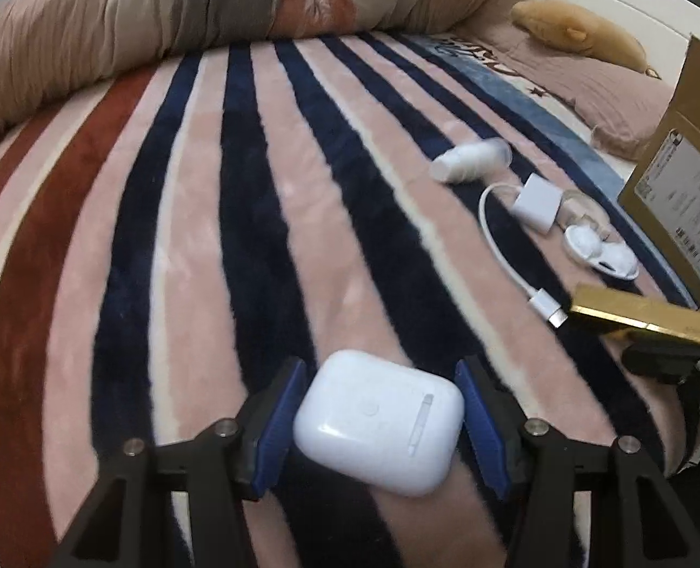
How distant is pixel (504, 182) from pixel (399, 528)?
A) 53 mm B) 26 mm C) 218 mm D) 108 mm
C) 218 mm

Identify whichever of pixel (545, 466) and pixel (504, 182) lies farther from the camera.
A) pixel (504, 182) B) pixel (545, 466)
A) pixel (504, 182)

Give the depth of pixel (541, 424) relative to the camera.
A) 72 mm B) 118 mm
A) 72 mm

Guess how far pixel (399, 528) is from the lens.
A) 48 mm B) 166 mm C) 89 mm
C) 89 mm

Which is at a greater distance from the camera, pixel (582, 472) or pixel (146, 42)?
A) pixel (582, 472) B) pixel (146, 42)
B) pixel (146, 42)

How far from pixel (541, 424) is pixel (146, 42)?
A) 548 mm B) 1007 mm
A) 548 mm

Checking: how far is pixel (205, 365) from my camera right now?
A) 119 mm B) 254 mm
A) 119 mm

